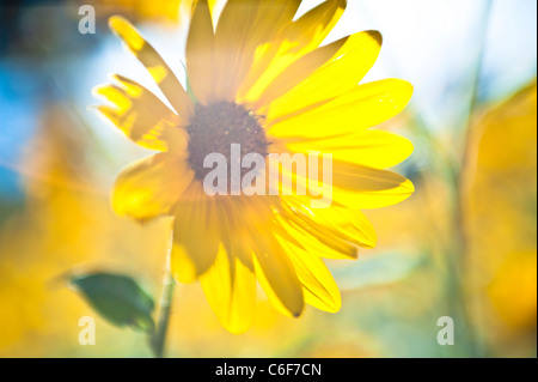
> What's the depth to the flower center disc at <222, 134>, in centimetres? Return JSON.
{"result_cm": 19.7}
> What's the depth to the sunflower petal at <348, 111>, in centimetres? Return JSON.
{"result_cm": 18.7}
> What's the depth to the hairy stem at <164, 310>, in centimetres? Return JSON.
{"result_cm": 17.2}
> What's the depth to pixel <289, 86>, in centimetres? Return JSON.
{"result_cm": 19.0}
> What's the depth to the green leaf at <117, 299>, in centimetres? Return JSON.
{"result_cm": 17.9}
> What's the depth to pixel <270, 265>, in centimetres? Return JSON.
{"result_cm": 17.7}
